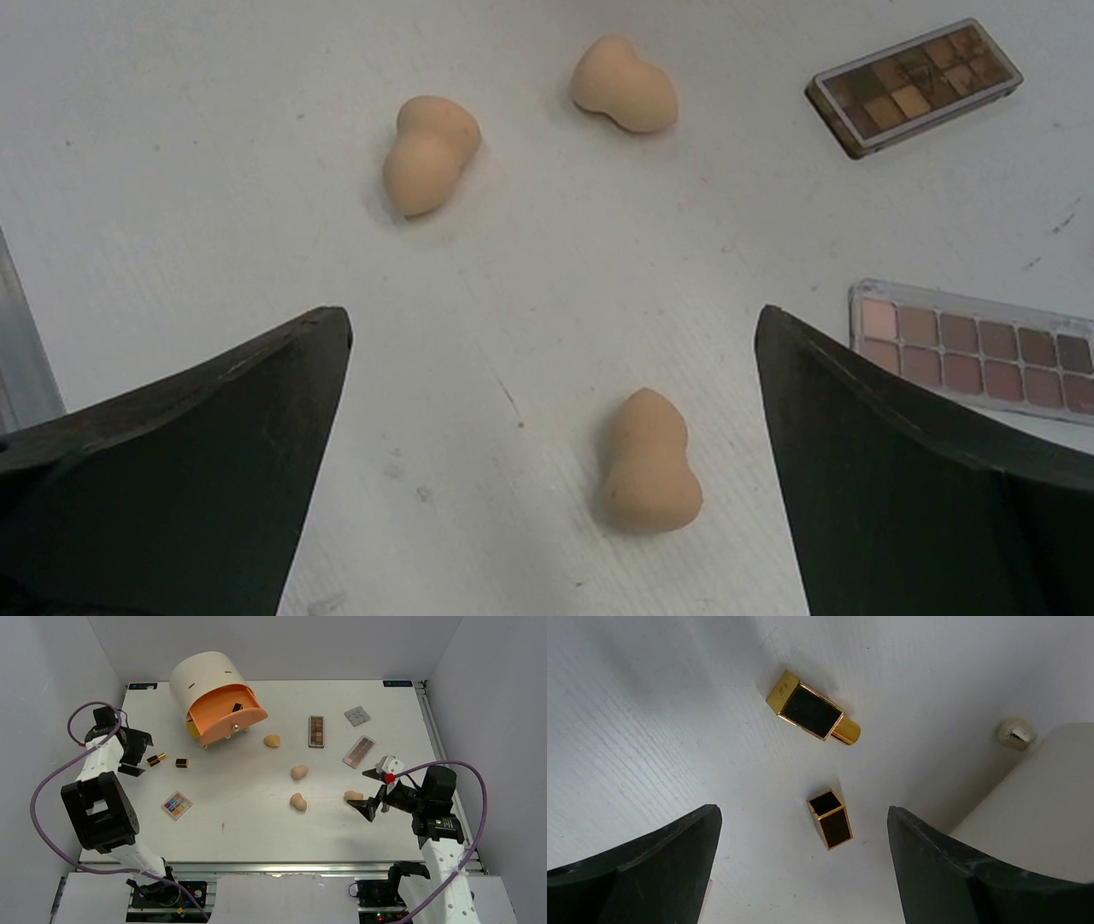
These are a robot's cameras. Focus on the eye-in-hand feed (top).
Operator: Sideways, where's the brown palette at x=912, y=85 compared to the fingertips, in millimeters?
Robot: 195 millimetres to the right.
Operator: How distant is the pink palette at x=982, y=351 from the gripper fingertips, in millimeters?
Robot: 287 millimetres.
